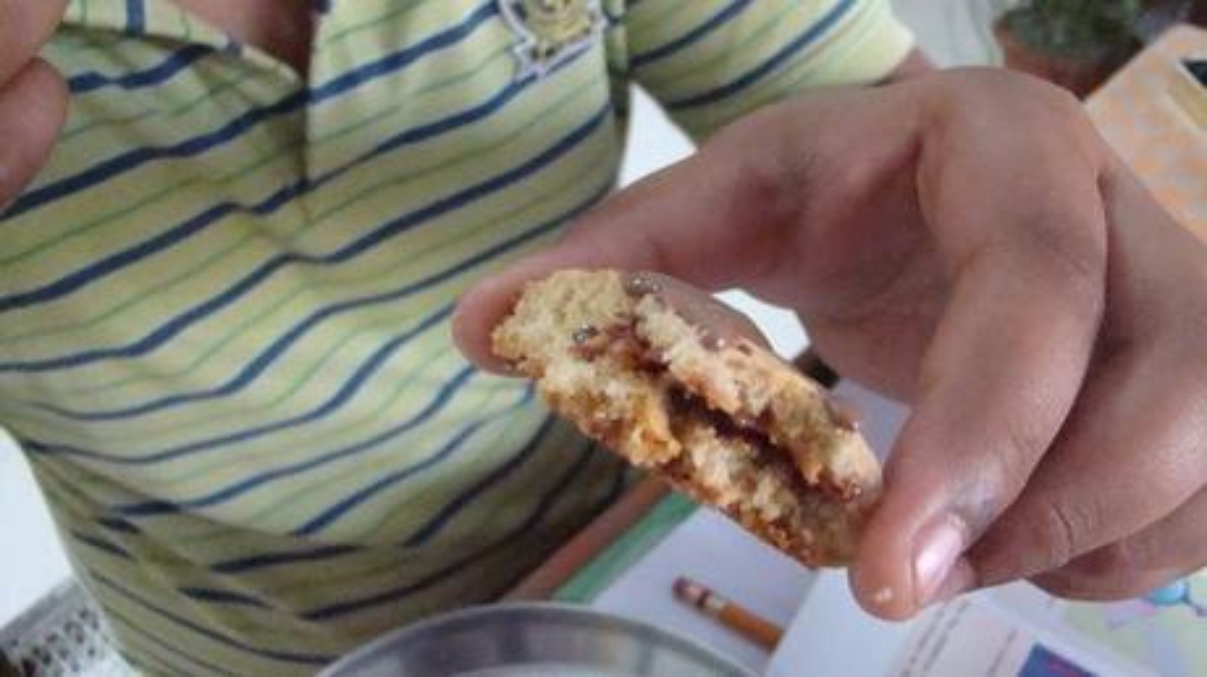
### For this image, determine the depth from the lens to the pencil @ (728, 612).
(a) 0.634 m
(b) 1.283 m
a

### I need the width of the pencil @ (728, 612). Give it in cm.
0.7 cm

